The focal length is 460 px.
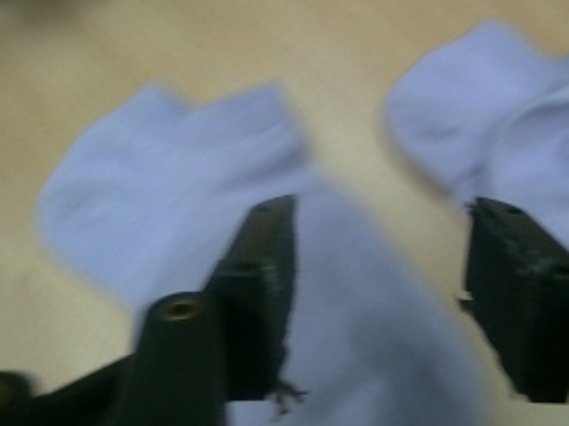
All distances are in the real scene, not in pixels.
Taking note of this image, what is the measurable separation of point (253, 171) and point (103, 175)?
55mm

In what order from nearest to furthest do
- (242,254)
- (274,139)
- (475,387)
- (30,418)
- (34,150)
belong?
(30,418)
(242,254)
(475,387)
(274,139)
(34,150)

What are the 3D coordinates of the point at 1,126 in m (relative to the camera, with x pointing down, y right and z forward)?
(-0.034, -0.110, 0.191)

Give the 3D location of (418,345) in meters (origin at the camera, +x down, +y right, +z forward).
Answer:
(0.043, 0.043, 0.142)

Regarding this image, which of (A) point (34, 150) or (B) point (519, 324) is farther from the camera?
(A) point (34, 150)

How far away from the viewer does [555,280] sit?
0.215 feet

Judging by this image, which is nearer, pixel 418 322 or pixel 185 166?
pixel 418 322

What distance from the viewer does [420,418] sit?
0.135 meters

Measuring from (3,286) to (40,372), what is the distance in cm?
3.4

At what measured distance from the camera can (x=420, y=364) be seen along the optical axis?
14.0 centimetres

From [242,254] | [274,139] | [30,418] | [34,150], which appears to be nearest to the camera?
[30,418]

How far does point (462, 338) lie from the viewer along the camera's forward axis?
14.2 centimetres

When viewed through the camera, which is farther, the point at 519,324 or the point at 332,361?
the point at 332,361

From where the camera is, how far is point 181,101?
7.37 inches

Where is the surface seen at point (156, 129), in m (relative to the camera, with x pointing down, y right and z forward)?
(-0.031, -0.046, 0.174)

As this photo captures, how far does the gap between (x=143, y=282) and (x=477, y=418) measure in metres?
0.116

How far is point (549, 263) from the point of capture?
0.222ft

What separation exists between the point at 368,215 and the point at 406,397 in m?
0.062

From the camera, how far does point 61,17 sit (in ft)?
0.690

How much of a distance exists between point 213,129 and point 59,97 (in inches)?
2.83

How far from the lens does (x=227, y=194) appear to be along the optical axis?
0.538 feet

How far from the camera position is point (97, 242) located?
0.542ft
